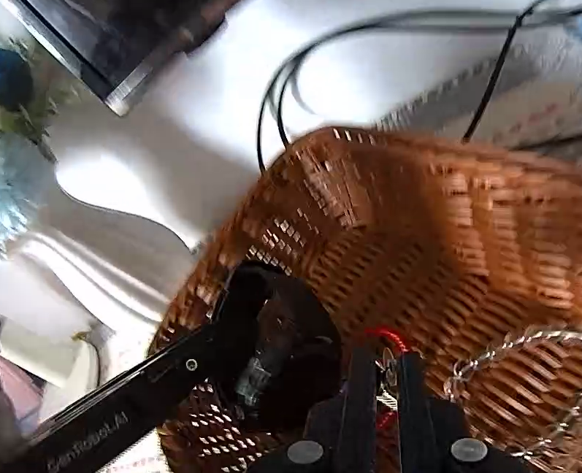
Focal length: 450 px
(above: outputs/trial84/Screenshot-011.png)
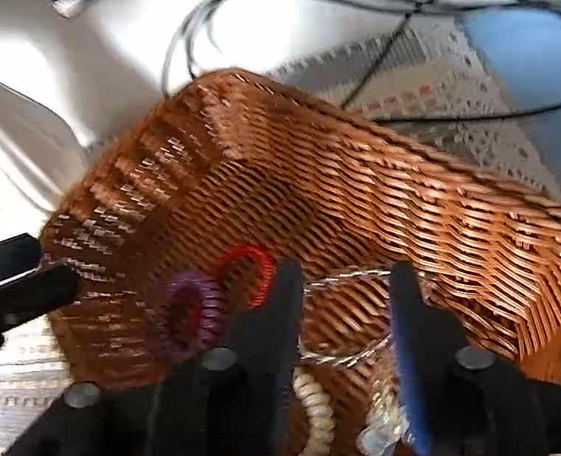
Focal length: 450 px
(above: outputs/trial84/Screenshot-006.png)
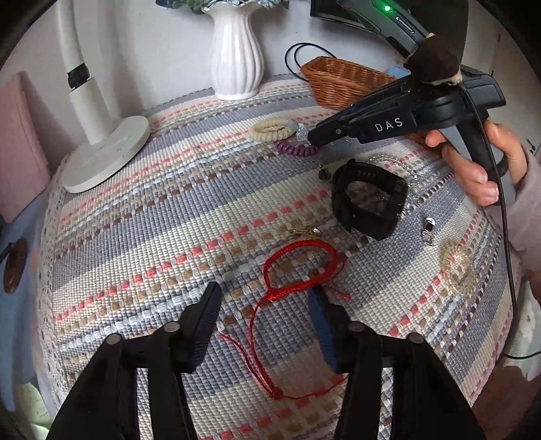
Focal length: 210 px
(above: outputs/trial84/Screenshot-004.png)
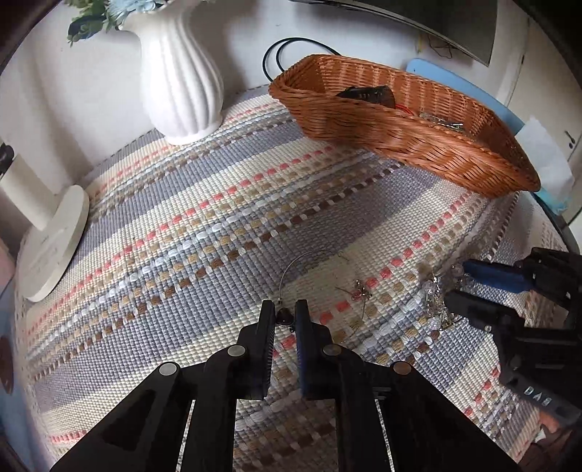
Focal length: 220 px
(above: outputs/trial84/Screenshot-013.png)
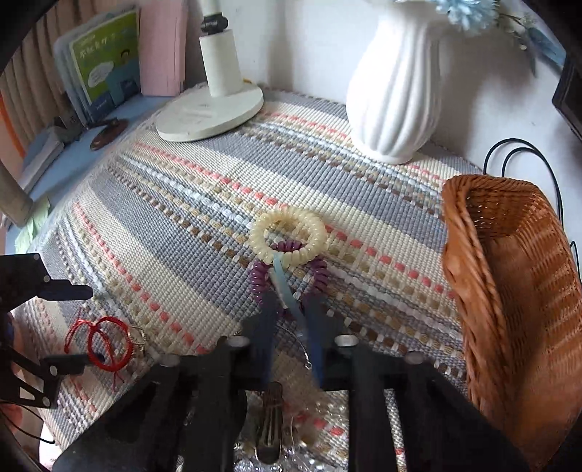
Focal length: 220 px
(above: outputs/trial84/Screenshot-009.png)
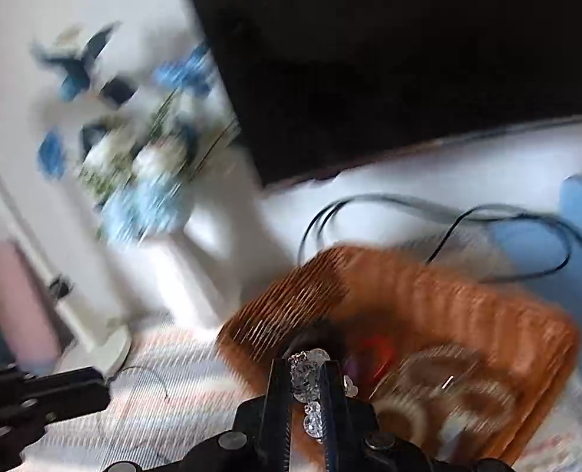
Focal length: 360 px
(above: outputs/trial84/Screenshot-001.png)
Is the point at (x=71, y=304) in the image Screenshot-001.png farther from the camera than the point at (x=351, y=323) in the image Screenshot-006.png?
yes
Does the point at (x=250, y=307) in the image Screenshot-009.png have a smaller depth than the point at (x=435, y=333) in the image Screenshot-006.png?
no
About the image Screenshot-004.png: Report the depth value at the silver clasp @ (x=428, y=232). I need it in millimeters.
155
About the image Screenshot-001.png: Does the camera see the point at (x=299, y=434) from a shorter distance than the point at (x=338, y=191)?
yes
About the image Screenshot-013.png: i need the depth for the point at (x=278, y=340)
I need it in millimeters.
122
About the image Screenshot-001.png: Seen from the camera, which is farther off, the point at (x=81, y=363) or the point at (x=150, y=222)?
point at (x=81, y=363)
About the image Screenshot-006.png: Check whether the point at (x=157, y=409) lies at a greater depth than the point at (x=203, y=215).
no
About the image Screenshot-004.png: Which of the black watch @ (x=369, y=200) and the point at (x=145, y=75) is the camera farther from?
point at (x=145, y=75)
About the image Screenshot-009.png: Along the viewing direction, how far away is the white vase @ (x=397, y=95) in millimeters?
135
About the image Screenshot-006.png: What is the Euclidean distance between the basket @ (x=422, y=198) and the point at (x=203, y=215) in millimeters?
152
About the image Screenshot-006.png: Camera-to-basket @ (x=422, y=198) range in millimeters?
197
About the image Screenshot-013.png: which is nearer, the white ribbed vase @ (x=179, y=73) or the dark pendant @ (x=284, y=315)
dark pendant
